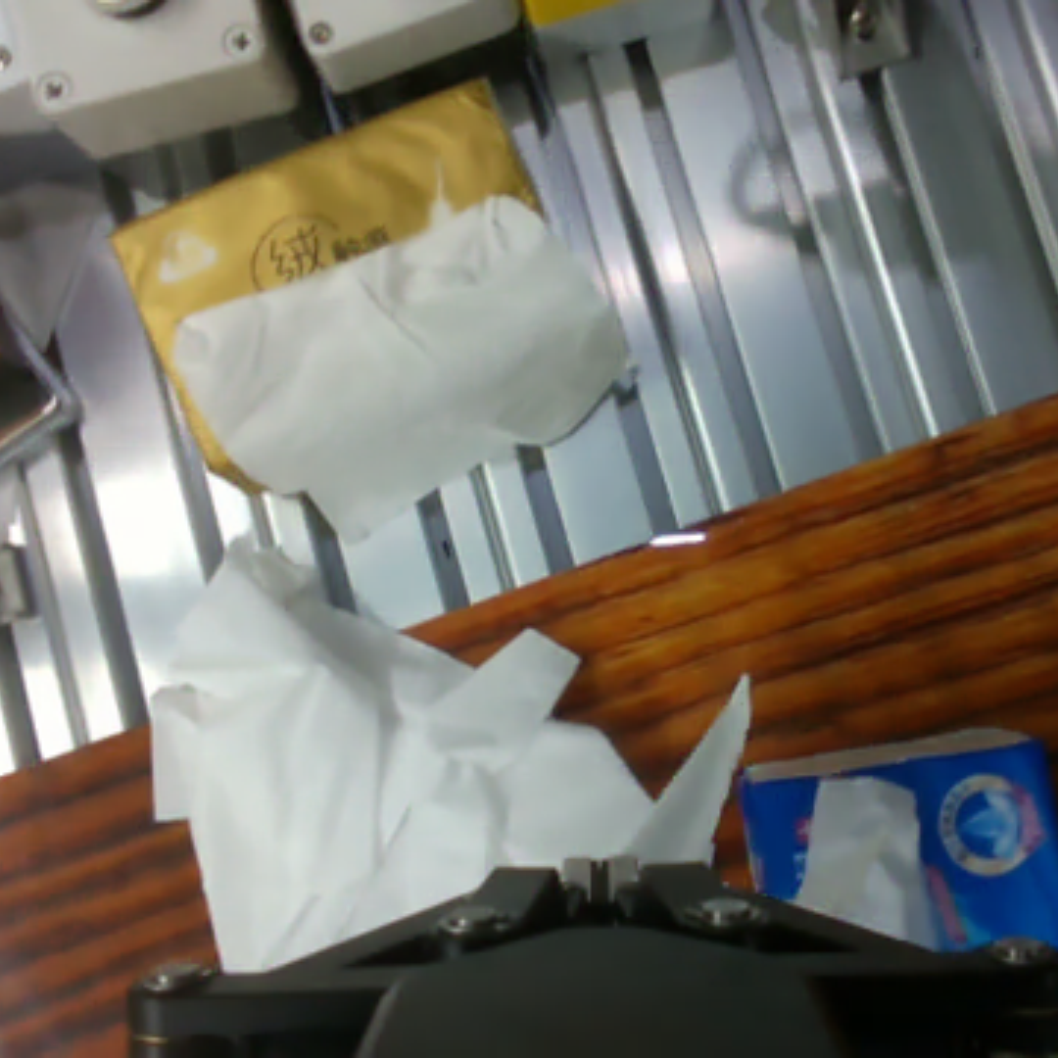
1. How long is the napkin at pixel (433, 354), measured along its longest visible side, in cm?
Maybe 12.9 centimetres.
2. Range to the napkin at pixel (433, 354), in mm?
Maybe 424 millimetres.
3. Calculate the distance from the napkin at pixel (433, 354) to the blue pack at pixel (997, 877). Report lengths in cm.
Best guess: 24.1 centimetres.
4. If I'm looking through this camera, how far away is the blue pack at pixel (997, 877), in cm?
Maybe 41.1 centimetres.
